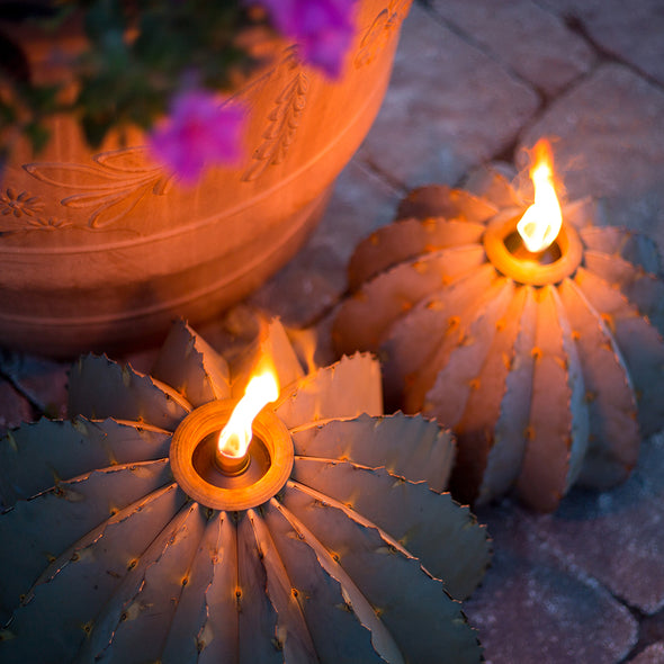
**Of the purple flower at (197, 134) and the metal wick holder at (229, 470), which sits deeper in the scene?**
The metal wick holder.

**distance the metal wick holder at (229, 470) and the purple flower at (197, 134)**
Approx. 33.5 centimeters.

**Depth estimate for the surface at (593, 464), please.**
Approx. 126.0 centimeters.

